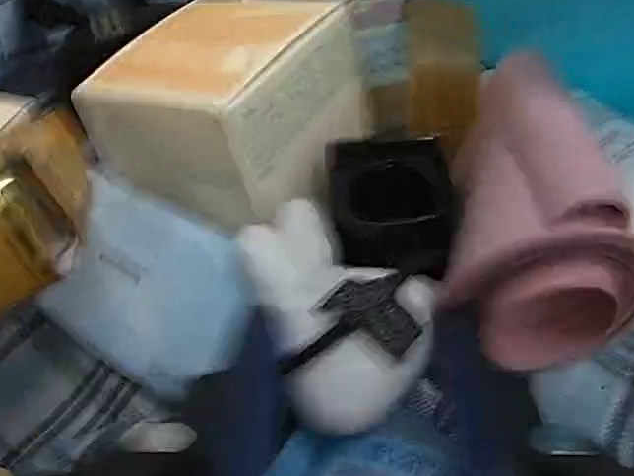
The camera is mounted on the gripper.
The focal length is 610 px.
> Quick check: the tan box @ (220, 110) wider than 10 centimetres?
no
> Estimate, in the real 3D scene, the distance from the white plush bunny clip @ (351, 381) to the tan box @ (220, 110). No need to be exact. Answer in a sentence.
The direct distance between the white plush bunny clip @ (351, 381) and the tan box @ (220, 110) works out to 6 centimetres.
